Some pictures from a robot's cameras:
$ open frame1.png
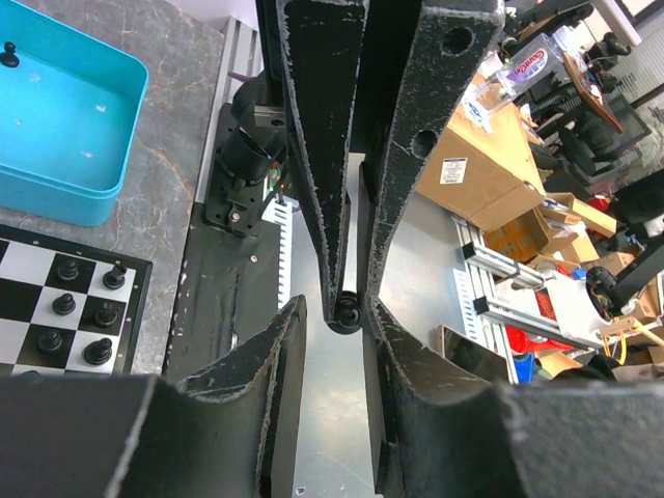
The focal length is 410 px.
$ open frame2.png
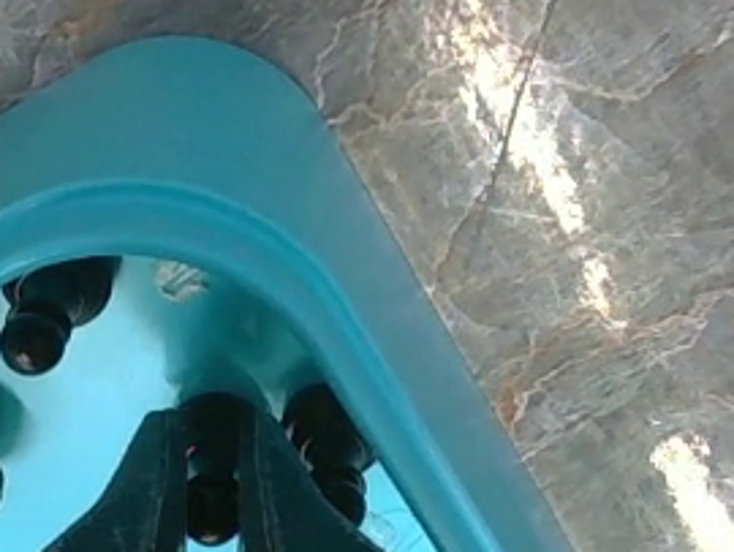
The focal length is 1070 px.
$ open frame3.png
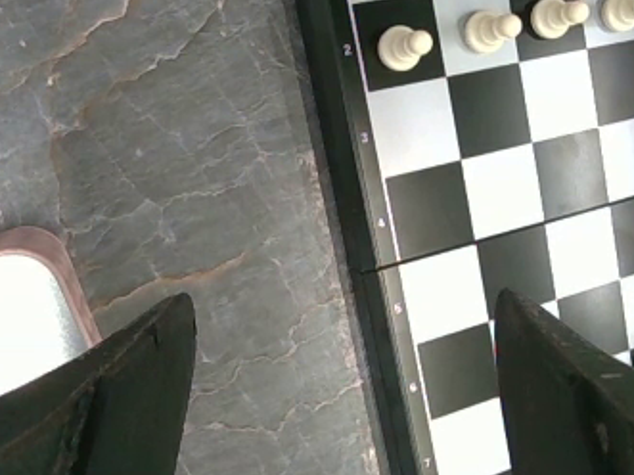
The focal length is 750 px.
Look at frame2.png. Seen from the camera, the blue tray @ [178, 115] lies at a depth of 4.4 inches.
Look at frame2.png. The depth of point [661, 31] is 5.6 inches.
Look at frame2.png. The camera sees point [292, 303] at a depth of 3.6 inches.
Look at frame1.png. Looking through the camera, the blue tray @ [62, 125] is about 16.1 inches away.
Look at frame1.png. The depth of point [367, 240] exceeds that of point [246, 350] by 2.3 inches.
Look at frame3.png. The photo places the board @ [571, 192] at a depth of 11.7 inches.
